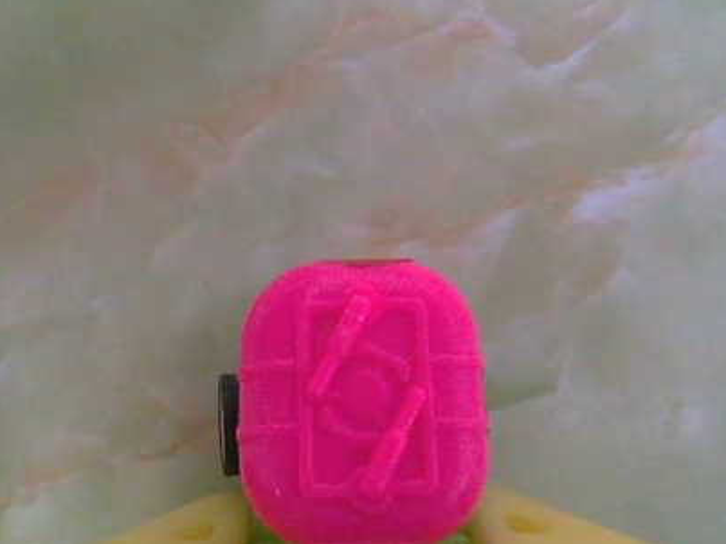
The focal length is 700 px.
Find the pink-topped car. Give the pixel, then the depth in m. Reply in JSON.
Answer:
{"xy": [361, 404], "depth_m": 0.067}

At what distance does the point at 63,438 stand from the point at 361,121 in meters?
0.07

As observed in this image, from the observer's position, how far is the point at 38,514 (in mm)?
99

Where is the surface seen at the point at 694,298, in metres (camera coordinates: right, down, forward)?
(0.053, 0.004, 0.113)

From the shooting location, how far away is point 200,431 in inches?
4.04

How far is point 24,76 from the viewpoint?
0.11 meters

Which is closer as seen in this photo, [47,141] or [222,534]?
[222,534]

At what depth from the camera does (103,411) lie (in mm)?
102

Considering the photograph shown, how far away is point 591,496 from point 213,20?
9.5cm

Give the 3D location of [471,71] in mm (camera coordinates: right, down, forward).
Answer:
(18, -33, 116)

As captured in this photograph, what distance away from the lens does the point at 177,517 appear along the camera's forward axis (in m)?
0.08

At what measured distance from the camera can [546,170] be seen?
11.4cm

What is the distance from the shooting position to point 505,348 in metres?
0.11

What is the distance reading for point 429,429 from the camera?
67 mm

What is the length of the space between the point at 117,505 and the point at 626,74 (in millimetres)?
105

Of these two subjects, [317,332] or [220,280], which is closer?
[317,332]

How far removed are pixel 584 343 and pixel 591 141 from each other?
33 mm
